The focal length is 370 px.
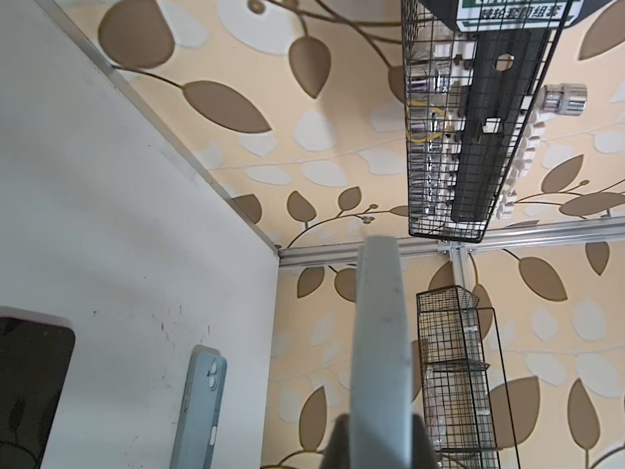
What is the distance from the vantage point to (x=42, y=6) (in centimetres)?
39.2

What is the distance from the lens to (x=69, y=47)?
0.406m

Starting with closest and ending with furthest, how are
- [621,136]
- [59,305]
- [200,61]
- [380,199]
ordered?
[59,305] → [200,61] → [621,136] → [380,199]

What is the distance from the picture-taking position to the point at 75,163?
40.0cm

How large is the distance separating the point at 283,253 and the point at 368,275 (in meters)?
0.821

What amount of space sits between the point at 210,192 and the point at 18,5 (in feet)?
0.970

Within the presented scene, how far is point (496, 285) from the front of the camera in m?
0.744

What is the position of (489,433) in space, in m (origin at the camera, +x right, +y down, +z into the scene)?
(0.320, 0.335, 0.616)

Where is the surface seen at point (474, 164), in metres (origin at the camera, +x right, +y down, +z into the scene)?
(0.151, -0.061, 0.317)

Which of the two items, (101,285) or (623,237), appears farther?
(623,237)

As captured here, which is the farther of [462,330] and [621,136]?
[462,330]

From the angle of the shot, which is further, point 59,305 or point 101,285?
point 101,285

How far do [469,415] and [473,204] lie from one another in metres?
0.454

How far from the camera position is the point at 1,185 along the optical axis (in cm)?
33.8

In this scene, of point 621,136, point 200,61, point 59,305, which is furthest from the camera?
point 621,136

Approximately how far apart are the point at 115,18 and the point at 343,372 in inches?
26.00

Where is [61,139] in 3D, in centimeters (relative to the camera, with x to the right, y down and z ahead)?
(-22.5, -8.2, 38.8)

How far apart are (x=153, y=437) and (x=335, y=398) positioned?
1.291 feet

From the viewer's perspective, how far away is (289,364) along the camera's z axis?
826 mm

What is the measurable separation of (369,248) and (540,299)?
0.781 meters

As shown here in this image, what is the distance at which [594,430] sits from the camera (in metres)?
0.587

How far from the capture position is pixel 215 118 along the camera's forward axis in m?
0.540

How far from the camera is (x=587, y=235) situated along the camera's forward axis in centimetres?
70.8
